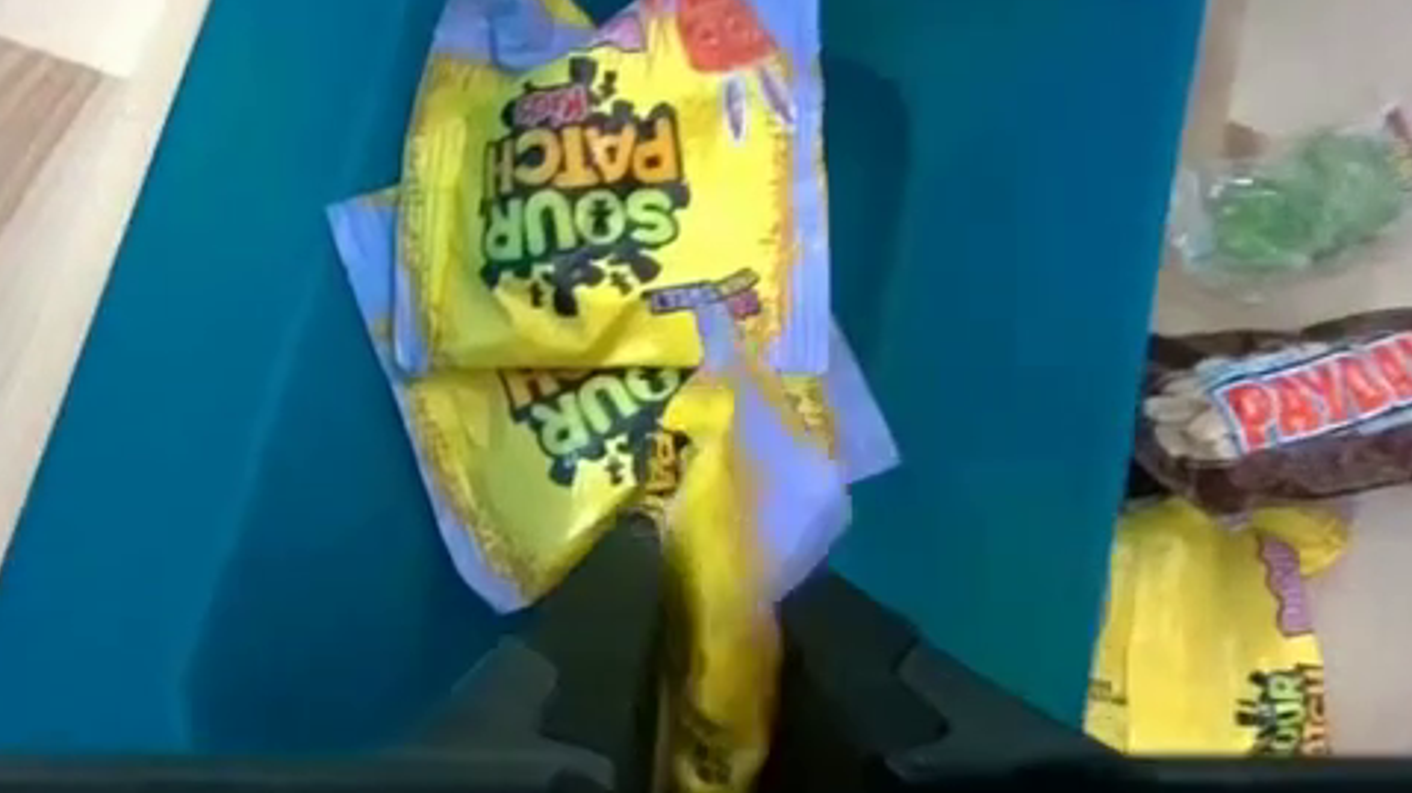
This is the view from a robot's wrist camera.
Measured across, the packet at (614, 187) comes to 7.0 centimeters.
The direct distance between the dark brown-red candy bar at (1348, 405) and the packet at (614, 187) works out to 14.7 centimeters.
